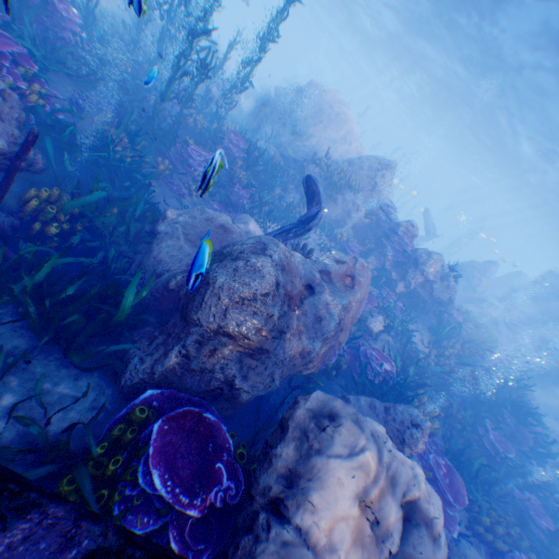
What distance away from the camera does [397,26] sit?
24125mm

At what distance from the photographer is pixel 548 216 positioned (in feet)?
105

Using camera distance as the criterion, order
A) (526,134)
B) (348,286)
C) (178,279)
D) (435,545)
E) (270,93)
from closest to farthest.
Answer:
(435,545) < (178,279) < (348,286) < (526,134) < (270,93)

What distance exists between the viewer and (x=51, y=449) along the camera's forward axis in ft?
9.45

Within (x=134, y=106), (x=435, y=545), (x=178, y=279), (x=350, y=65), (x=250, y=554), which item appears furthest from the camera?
(x=350, y=65)

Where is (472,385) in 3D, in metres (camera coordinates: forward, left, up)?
(9.94, -6.85, -3.77)

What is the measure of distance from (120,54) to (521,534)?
764 inches

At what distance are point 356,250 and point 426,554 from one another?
9.89m

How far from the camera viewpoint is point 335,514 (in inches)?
111

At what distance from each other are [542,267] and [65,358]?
8404 centimetres

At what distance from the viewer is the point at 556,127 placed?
58.3 ft

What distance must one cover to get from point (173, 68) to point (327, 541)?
1075cm

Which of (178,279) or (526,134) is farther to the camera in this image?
(526,134)

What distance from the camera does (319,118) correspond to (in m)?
20.6

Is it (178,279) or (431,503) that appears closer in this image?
(431,503)

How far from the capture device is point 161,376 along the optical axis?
3955 millimetres

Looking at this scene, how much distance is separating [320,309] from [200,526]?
12.7 ft

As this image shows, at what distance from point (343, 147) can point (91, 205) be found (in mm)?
19432

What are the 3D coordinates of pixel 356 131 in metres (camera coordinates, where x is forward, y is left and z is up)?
(21.14, -5.85, 11.20)

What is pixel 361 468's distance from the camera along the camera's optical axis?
313 centimetres

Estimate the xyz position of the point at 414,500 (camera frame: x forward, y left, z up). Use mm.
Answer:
(3574, -1726, -2820)

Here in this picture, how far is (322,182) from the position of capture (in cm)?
1363

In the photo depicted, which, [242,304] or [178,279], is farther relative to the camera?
[178,279]
